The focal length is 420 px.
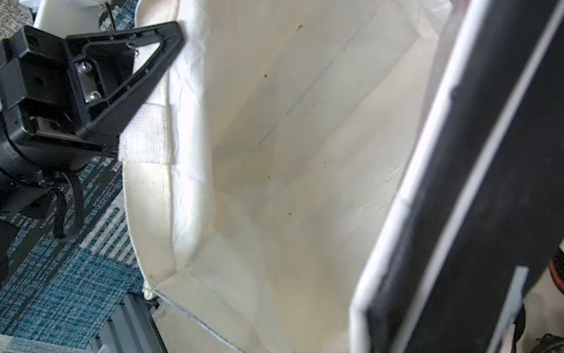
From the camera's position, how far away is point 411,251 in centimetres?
7.8

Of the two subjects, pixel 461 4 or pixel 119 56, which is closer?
pixel 461 4

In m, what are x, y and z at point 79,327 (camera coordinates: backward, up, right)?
(-0.711, -0.216, -0.295)

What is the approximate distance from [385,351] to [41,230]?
642 millimetres

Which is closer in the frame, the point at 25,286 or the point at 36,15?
the point at 36,15

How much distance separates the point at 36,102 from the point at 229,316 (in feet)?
0.591

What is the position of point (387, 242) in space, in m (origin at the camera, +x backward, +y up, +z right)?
(-0.079, -0.012, 0.021)

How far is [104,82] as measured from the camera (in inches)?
12.12

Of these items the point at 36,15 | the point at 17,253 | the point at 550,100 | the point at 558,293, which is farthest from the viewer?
the point at 17,253

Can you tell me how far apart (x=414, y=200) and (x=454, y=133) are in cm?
1.4

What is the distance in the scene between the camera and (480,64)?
0.070 meters

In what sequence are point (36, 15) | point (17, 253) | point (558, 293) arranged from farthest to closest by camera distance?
point (17, 253), point (36, 15), point (558, 293)

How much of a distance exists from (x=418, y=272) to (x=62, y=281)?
27.00 inches

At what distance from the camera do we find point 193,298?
0.310m

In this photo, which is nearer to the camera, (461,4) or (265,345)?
(461,4)

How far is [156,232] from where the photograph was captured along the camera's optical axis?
0.313 m

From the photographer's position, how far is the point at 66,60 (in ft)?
1.012

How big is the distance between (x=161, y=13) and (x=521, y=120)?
273 millimetres

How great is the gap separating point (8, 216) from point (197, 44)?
8.38 inches

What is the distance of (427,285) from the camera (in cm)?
8.1

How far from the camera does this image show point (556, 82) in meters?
0.071

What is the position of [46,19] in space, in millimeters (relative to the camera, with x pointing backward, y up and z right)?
(-338, 103, -159)

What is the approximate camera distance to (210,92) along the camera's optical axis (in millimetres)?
321
